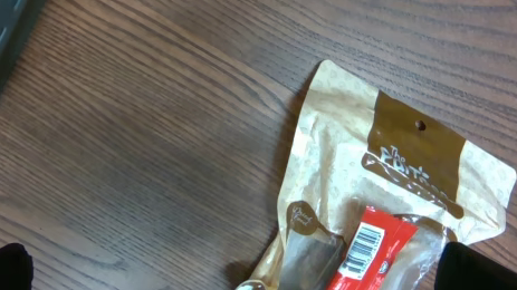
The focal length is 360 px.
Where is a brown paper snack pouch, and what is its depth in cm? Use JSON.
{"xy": [377, 157], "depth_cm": 21.2}
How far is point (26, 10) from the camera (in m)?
0.213
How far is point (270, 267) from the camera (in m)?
0.246
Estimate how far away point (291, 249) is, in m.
0.240
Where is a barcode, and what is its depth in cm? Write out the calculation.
Position in the image: (365, 243)
Edges: (350, 277), (374, 226)
Apparent span = √((374 − 350)² + (277 − 226)²) = 56 px
Physical span ≈ 3.2 cm
Distance = focal length × physical span / apparent span = 360 × 3.2 / 56 = 20.6 cm
